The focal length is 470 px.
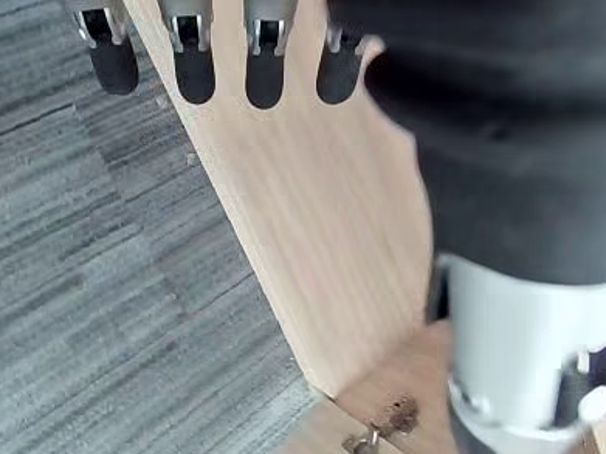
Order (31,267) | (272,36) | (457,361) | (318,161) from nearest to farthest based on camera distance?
(457,361) → (272,36) → (31,267) → (318,161)

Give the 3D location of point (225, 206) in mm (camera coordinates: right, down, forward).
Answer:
(-107, -28, 637)

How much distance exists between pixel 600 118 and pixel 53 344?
2.044ft

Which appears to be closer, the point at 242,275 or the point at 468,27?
the point at 468,27

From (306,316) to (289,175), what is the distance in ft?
0.64

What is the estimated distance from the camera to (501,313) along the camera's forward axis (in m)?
0.05

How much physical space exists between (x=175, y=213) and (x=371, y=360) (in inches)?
14.04

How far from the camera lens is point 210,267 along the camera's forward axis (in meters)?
0.65

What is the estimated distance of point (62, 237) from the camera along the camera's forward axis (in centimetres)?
54.4

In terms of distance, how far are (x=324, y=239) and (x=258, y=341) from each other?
183mm

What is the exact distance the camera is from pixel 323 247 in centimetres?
66.2

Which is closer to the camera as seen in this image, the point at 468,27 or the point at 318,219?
the point at 468,27

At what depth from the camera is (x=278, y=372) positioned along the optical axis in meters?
0.72

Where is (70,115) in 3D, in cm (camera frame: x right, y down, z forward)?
(-28.2, -13.5, 53.4)

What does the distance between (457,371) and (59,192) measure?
1.868 ft

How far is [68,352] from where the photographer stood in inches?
22.06

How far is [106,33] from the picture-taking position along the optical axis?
0.12 metres

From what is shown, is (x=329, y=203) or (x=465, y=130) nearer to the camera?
(x=465, y=130)

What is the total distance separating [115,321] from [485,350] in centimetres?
59.9

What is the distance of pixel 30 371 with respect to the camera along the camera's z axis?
0.54 metres

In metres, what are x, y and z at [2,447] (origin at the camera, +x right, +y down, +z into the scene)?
(-0.347, 0.253, 0.532)

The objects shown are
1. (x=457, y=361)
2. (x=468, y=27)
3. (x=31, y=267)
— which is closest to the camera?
(x=468, y=27)

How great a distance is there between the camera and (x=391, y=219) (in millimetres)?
717
